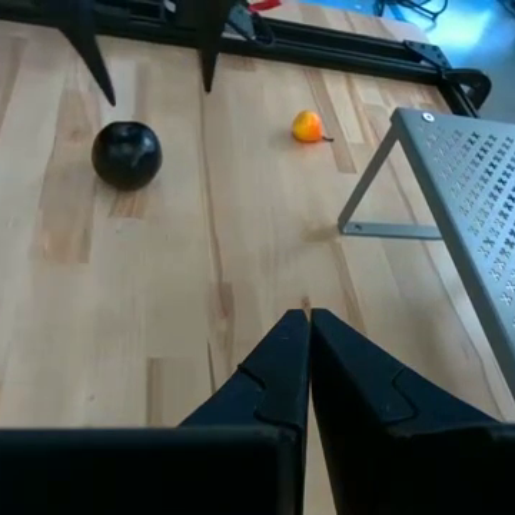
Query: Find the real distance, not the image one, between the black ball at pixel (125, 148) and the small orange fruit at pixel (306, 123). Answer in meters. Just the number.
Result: 0.203
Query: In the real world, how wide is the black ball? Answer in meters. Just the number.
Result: 0.056
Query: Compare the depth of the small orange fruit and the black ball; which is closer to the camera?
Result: black ball
